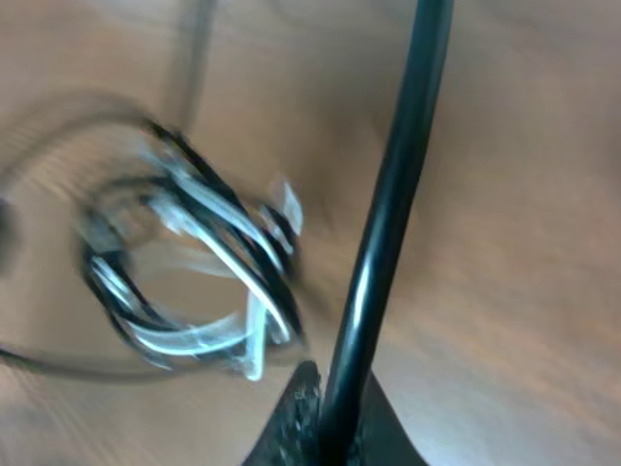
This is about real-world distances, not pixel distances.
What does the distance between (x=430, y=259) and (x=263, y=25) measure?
275 mm

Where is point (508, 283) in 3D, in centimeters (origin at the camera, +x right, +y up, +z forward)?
(11.0, -2.8, 25.7)

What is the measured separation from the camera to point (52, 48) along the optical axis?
0.632 meters

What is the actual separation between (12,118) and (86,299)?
0.343m

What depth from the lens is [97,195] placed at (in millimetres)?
478

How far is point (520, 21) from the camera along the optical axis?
0.983ft

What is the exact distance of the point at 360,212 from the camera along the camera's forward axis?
1.045ft

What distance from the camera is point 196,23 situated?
480 millimetres

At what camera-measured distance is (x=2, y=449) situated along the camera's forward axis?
437mm

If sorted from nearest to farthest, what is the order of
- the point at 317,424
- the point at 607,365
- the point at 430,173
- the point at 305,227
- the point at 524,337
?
1. the point at 317,424
2. the point at 607,365
3. the point at 524,337
4. the point at 430,173
5. the point at 305,227

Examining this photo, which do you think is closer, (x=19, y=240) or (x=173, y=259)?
(x=173, y=259)

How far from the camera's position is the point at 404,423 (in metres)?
0.264

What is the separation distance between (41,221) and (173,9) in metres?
0.272

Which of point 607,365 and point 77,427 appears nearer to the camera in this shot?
point 607,365

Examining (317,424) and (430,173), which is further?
(430,173)

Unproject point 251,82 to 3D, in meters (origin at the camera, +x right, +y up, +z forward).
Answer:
(-0.051, 0.132, 0.412)

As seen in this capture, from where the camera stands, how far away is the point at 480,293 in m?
0.263

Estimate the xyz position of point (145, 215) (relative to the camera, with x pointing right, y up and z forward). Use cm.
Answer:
(-14.9, 1.6, 43.1)

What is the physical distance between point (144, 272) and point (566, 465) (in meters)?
0.334

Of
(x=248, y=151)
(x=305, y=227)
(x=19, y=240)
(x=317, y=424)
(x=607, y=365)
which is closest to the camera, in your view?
(x=317, y=424)

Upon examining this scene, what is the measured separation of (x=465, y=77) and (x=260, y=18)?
8.46 inches

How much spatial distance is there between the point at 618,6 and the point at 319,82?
0.663 ft

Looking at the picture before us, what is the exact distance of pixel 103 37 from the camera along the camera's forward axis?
0.570 meters
